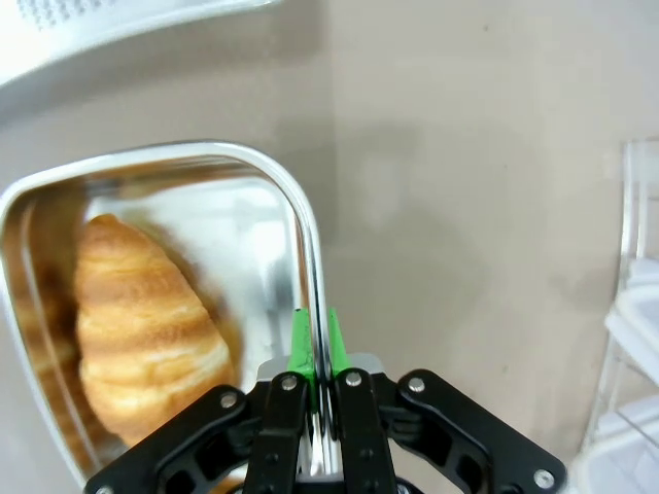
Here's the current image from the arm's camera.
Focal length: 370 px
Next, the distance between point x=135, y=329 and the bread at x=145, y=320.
0.007 m
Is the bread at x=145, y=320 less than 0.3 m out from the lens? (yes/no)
yes
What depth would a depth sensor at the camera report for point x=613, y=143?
0.188 m
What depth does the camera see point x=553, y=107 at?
0.188 m
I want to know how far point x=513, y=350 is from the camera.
0.204 m
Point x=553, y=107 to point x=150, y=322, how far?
0.251 m
